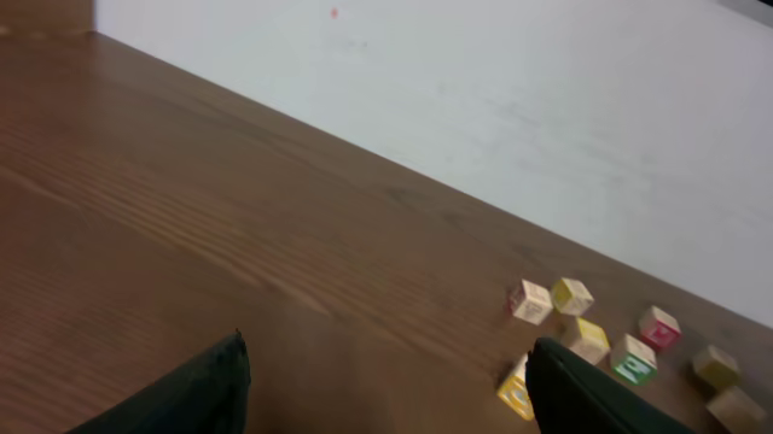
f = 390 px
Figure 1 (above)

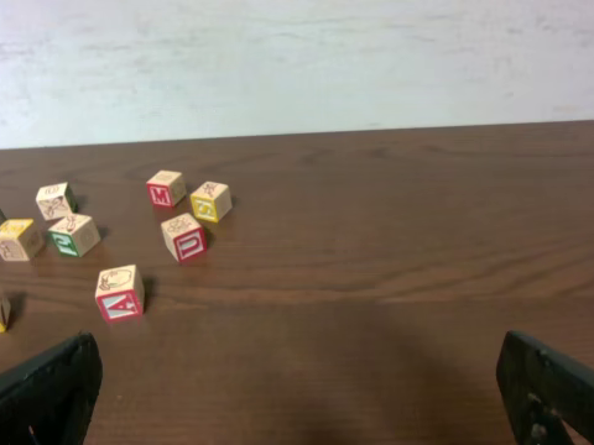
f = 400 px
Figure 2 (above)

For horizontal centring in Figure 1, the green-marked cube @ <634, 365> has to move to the left.
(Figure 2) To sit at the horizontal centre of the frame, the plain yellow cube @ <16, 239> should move right.
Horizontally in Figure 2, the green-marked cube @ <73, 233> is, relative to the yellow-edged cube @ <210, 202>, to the left.
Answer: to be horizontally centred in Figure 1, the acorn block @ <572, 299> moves left.
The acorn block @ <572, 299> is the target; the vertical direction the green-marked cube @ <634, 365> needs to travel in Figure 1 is up.
